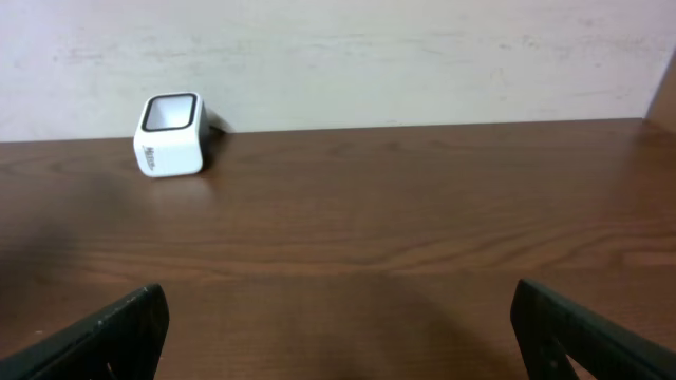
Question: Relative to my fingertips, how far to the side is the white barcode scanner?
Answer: 226 mm left

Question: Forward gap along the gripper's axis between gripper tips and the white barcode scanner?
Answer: 386 mm

